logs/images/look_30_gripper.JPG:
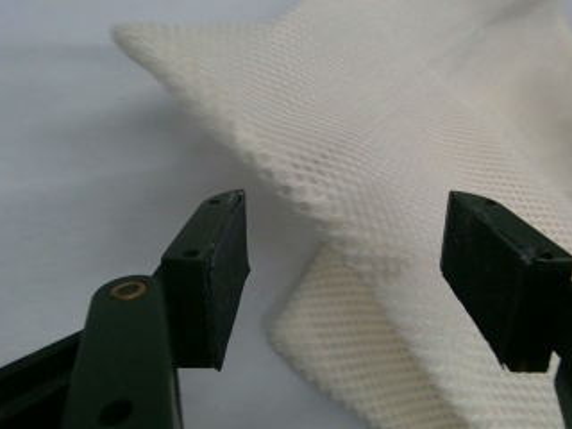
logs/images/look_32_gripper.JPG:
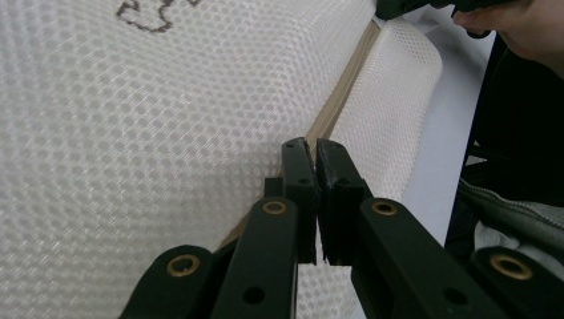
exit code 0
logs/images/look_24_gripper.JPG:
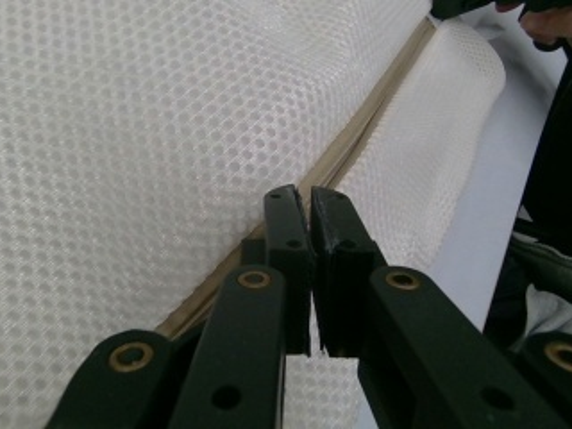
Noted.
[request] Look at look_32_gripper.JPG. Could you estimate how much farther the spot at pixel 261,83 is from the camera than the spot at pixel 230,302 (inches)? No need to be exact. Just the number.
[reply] 4
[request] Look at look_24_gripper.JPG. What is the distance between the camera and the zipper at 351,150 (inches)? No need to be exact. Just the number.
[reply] 8
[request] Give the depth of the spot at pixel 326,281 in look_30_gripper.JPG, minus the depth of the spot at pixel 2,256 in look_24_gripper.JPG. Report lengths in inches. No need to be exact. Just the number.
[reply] 3
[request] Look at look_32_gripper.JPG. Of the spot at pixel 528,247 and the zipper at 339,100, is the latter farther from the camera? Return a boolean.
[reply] False
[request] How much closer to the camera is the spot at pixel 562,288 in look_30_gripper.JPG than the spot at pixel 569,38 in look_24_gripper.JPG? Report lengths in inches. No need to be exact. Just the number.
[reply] 9
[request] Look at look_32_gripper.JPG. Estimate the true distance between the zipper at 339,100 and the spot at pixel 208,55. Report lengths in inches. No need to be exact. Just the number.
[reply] 3
